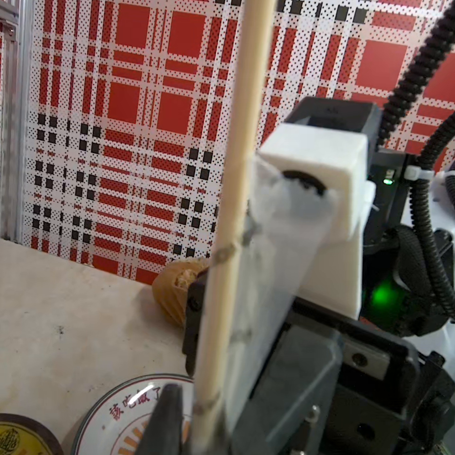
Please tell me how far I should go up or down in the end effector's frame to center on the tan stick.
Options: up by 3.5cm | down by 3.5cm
up by 3.5cm
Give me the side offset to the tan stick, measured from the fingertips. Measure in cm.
right by 0.3cm
